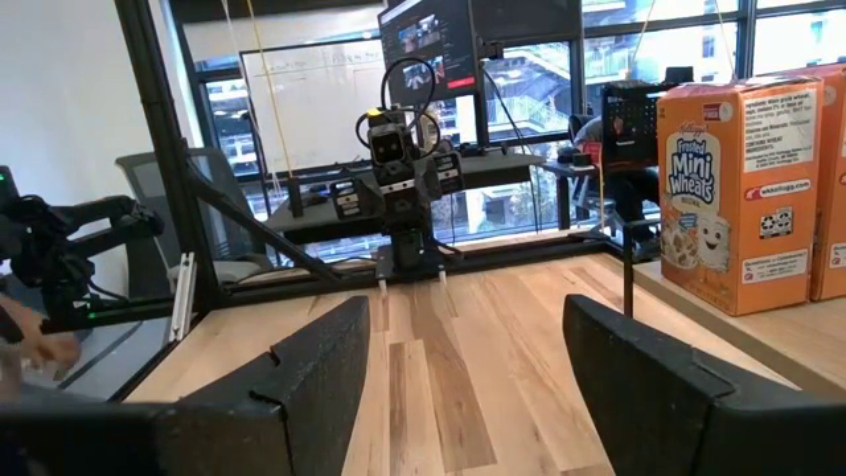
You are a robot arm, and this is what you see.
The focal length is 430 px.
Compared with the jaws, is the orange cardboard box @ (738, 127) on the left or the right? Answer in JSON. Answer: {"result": "right"}
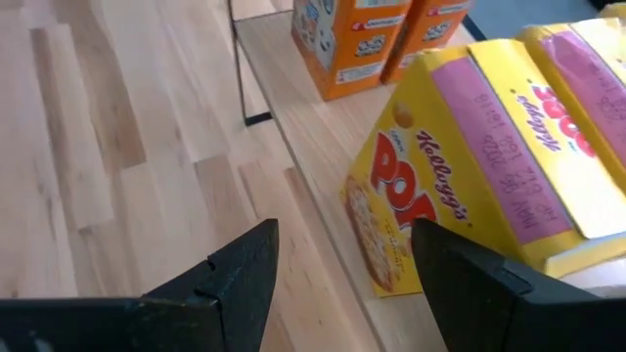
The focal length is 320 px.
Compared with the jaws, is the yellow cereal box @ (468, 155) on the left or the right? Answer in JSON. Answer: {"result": "right"}
